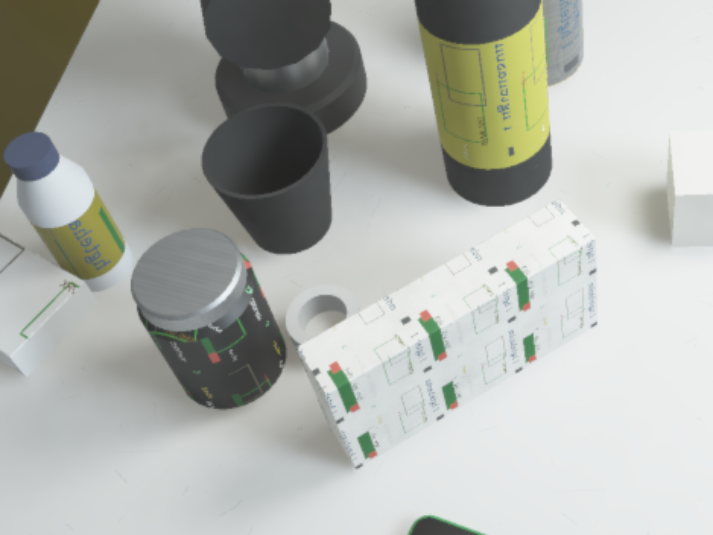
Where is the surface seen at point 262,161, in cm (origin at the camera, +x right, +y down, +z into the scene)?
(-6.6, -7.4, 75.9)

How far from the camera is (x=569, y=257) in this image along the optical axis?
598 mm

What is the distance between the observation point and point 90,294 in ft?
2.44

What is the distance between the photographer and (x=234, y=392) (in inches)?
26.13

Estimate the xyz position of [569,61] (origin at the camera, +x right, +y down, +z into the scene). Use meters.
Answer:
(0.156, -0.151, 0.781)

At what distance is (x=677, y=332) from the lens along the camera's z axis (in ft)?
2.15

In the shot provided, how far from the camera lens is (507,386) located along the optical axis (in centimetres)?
65.6

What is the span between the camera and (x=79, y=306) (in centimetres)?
74.1

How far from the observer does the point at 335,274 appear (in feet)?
2.40

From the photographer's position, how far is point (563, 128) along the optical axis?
771mm

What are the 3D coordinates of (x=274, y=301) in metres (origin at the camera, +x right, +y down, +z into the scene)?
(-0.055, 0.023, 0.727)

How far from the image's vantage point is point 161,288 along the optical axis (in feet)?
2.02
